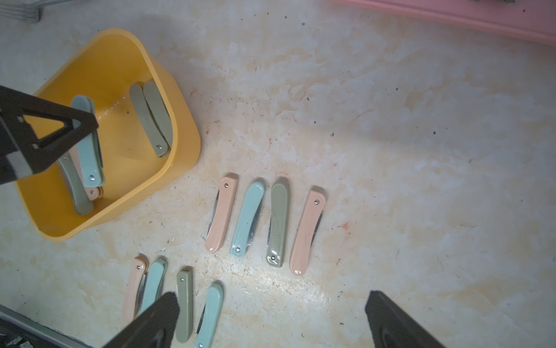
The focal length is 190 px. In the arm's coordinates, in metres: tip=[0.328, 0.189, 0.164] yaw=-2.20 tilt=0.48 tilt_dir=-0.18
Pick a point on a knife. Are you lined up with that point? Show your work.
Knife: at (315, 203)
Going straight down, the gripper lands at: (302, 224)
Error right in the image ≈ 0.016 m
Error up in the image ≈ 0.024 m
Image right, in the arm's axes = (cos(yaw), sin(yaw)) = (cos(-2.20), sin(-2.20)) = (-0.589, -0.808)
Image up, in the arm's axes = (-sin(yaw), cos(yaw)) = (0.808, -0.589)
Move = error right · image right + error up · image up = 0.016 · (-0.589, -0.808) + 0.024 · (0.808, -0.589) = (0.010, -0.027) m
New position = tip + move = (0.328, 0.189) + (0.010, -0.027) = (0.338, 0.162) m
Distance to move = √(0.010² + (-0.027)²) = 0.029 m
Lined up (within 0.02 m)? 0.029 ≥ 0.02, so no
